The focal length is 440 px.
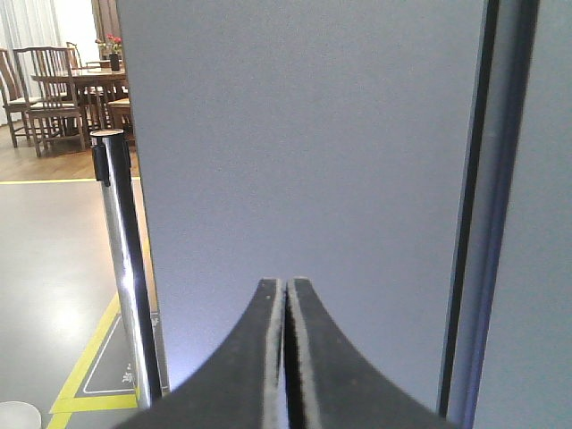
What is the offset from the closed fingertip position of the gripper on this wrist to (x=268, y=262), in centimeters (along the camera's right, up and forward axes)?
(-2.3, -4.3, 41.5)

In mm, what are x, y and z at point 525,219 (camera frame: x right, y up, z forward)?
(265, -20, 504)

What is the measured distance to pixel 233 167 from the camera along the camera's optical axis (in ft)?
1.644

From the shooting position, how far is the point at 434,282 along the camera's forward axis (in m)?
0.568

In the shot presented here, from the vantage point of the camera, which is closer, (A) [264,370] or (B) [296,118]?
(A) [264,370]

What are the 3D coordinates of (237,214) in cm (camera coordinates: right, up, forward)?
(-5.9, -1.5, 51.6)

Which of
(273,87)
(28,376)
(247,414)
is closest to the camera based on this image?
(247,414)

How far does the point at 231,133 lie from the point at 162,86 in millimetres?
87

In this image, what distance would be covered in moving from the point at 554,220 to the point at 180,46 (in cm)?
44.5

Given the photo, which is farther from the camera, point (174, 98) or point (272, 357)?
point (174, 98)

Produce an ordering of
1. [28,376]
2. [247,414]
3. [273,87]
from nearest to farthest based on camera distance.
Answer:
[247,414] < [273,87] < [28,376]

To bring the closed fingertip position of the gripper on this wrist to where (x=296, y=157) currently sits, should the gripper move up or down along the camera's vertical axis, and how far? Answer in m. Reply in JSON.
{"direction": "up", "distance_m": 0.079}

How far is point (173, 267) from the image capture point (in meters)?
0.529

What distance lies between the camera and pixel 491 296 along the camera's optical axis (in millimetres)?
534

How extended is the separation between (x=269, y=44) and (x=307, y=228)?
20.8 cm

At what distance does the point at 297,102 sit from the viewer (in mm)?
479

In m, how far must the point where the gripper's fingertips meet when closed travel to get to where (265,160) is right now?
0.385

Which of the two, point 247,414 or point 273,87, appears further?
point 273,87

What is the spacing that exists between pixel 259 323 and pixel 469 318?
538 mm

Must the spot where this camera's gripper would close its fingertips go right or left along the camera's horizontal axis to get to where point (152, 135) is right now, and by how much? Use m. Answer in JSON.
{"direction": "left", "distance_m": 0.146}

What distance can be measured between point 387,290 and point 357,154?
18.3cm

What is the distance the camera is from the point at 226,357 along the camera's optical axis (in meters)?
0.079

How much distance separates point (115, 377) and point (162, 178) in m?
1.320

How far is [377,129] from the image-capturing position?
501mm

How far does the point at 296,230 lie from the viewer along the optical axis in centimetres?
52.3

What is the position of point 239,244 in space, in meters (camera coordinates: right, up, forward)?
(-0.057, -0.051, 0.529)

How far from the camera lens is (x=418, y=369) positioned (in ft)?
1.972
